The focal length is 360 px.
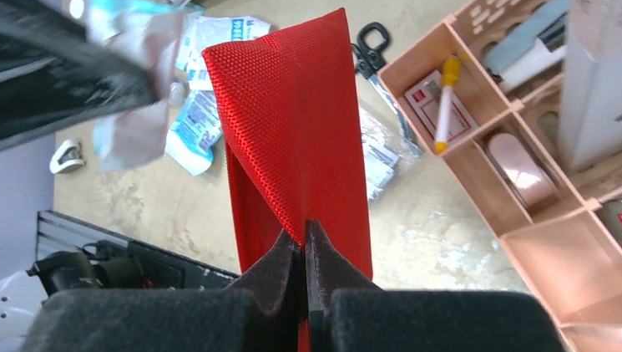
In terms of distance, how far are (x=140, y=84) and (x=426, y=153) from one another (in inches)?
11.44

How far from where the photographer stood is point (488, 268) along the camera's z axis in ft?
1.113

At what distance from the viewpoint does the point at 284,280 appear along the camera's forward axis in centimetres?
8.3

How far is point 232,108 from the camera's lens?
0.329ft

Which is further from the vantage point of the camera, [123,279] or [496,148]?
[123,279]

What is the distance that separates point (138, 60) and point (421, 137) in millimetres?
213

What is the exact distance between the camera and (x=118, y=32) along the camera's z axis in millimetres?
126

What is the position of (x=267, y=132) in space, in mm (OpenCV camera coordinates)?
(-13, -13, 106)

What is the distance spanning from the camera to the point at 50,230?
0.673m

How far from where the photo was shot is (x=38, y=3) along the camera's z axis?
128 mm

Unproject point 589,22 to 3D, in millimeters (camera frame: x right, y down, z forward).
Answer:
(89, -49, 117)

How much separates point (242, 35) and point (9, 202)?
0.550 meters

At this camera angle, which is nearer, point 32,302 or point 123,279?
point 32,302

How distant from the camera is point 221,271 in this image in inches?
19.17

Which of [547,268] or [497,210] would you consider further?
[497,210]

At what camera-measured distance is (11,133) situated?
135 mm

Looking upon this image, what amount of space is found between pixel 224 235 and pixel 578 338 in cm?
39.1

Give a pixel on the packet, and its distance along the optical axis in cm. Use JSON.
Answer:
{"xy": [134, 33], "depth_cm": 12.7}

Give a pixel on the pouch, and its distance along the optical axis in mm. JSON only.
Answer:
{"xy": [297, 117], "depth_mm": 117}
